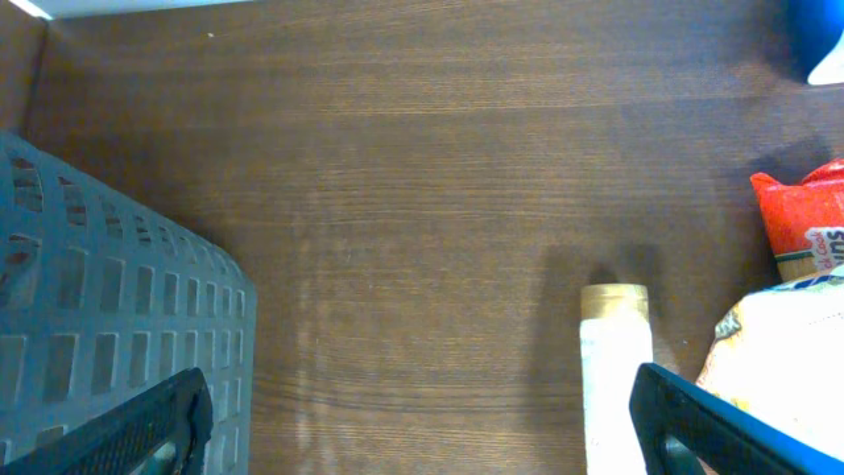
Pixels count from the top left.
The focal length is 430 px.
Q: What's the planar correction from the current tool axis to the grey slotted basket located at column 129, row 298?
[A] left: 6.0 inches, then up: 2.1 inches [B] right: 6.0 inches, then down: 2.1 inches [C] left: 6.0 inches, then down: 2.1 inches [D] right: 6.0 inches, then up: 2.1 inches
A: C
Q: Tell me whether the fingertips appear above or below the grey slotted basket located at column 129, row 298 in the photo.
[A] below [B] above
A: A
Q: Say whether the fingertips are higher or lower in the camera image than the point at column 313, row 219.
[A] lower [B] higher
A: A
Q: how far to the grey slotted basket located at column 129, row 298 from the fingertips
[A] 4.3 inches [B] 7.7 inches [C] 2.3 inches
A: B
